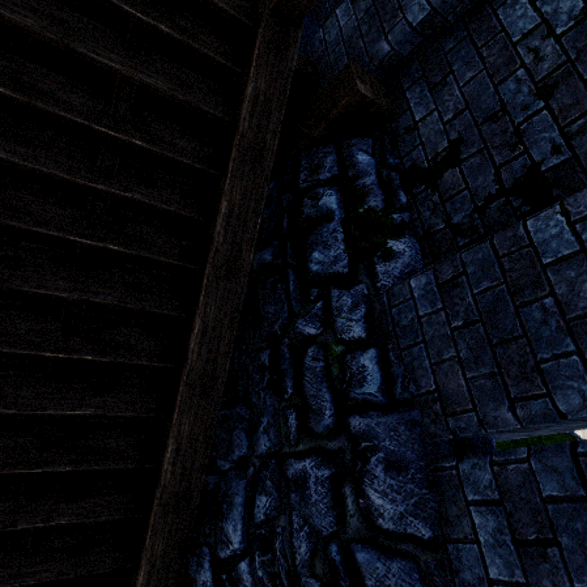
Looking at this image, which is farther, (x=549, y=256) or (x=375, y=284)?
(x=375, y=284)

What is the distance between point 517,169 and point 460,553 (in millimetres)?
2196

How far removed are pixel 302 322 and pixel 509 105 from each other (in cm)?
198

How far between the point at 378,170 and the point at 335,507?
248 cm

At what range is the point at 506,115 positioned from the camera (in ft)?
9.17

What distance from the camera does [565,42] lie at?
259 cm

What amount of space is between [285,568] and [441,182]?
9.20 ft

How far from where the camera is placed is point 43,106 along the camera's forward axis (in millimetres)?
2455

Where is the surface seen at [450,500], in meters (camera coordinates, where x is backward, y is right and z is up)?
(-2.35, 0.82, -1.09)

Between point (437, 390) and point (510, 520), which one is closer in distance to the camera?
point (510, 520)

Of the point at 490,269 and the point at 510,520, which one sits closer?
the point at 510,520

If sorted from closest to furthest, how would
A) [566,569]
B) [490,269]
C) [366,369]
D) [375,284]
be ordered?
[566,569] < [490,269] < [366,369] < [375,284]

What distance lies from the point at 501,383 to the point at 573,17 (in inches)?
86.9

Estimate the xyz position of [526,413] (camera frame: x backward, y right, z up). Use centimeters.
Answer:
(-215, 111, -57)

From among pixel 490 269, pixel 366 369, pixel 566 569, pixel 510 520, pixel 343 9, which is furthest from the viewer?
pixel 343 9

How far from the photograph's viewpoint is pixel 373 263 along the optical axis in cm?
308

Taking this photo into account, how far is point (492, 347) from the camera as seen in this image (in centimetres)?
232

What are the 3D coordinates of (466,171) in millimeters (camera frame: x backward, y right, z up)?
(-2949, 1168, 839)

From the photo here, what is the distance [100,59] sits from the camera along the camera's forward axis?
2582mm

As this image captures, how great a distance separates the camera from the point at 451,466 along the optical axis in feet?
7.83

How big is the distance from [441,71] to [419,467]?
283cm

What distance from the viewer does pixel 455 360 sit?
246cm

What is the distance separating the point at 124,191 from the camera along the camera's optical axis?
111 inches
